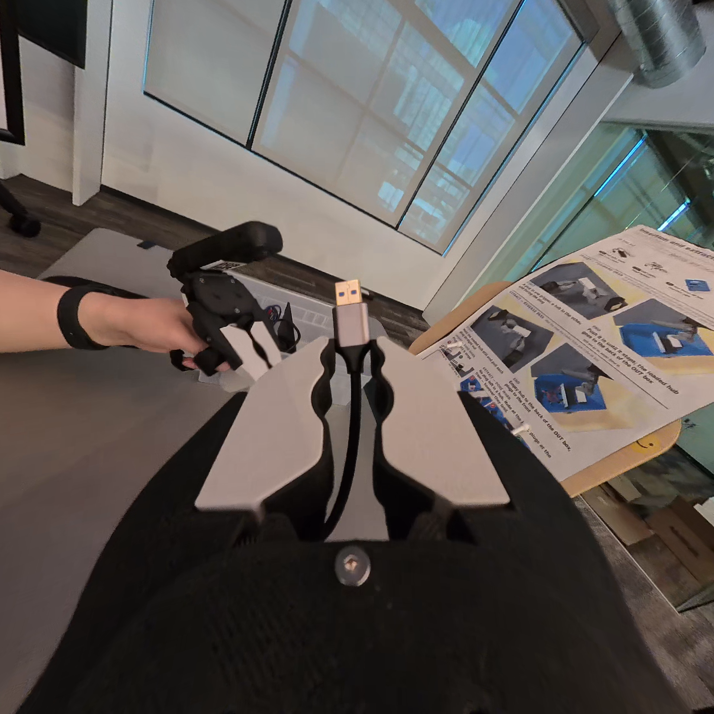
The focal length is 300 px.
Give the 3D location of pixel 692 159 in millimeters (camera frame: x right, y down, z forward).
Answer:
(3791, -2233, 3384)

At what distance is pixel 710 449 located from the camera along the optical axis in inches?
193.71

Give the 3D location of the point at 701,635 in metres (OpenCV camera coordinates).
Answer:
(1.984, 1.604, 1.723)

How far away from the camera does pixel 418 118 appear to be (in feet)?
8.651

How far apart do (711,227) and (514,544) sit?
23.178 feet

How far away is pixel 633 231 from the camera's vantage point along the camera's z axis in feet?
1.606

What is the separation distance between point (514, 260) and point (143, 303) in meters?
3.768

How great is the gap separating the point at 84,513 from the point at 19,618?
7.8cm

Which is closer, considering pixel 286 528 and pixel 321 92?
pixel 286 528

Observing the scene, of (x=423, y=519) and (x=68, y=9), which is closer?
(x=423, y=519)

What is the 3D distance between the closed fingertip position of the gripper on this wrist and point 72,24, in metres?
1.518

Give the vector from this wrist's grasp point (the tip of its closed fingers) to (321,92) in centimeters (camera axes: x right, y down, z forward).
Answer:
(-27.9, -206.4, 219.5)

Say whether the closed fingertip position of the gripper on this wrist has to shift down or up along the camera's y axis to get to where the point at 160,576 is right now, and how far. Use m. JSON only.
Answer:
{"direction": "down", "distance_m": 0.045}

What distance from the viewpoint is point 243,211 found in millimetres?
2642

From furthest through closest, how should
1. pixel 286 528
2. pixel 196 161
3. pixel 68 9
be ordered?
pixel 196 161
pixel 68 9
pixel 286 528

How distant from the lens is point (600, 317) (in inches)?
16.03

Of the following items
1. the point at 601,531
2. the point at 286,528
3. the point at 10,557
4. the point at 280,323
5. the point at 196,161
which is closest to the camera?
the point at 286,528

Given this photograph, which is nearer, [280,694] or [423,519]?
[280,694]

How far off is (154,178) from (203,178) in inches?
13.68

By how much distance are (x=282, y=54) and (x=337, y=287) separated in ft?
9.800

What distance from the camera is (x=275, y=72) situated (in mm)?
2198

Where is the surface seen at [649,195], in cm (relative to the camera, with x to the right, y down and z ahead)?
(372.9, -206.0, 381.9)

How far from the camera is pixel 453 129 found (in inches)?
109.03

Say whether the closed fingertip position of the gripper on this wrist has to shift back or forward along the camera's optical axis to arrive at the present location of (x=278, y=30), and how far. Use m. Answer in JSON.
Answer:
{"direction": "forward", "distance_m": 1.924}

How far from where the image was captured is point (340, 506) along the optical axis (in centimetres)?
14.3

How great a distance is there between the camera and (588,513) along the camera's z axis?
2.151 meters

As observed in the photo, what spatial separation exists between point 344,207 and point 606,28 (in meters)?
2.599
